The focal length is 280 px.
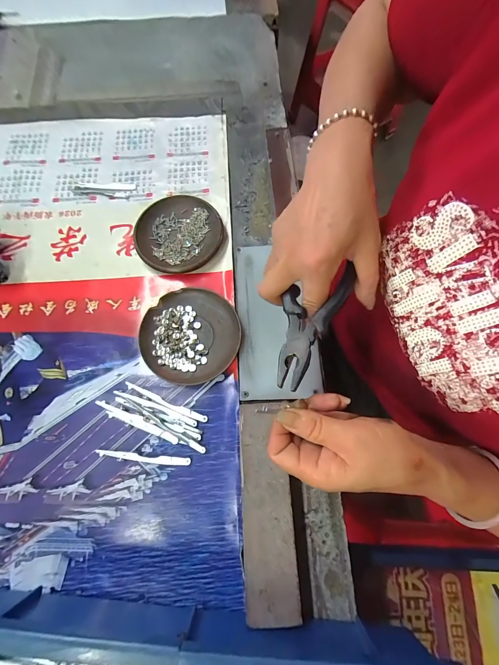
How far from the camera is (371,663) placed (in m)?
0.196

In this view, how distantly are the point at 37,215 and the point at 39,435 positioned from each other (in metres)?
0.304

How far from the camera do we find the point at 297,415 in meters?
0.222

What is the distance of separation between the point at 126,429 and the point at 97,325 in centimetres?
13.5

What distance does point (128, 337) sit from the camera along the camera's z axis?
34.2cm

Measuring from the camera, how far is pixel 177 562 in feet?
0.903

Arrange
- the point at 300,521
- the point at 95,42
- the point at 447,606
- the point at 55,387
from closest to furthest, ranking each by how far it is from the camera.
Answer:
the point at 300,521
the point at 55,387
the point at 447,606
the point at 95,42

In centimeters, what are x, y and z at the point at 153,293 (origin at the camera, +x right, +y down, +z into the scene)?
(-12.4, -5.0, 35.7)

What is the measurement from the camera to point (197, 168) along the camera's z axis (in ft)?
1.365

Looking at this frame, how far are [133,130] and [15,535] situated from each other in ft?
1.813

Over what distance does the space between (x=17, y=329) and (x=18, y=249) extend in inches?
4.69

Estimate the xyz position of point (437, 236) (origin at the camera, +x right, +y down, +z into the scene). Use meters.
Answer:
(0.143, -0.073, 0.211)

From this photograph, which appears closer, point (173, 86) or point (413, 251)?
point (413, 251)

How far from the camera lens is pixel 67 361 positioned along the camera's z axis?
33.4cm

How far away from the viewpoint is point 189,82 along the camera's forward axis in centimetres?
48.6

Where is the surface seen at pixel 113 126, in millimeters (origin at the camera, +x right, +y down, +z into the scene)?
(-218, -329, 443)

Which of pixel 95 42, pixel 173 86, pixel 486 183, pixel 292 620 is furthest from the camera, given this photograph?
pixel 95 42

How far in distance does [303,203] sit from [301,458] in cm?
20.4

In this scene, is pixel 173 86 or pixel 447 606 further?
pixel 173 86

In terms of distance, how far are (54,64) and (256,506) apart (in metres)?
0.771

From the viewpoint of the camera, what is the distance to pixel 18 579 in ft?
0.896

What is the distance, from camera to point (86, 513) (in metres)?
0.289

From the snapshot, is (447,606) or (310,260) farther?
(447,606)
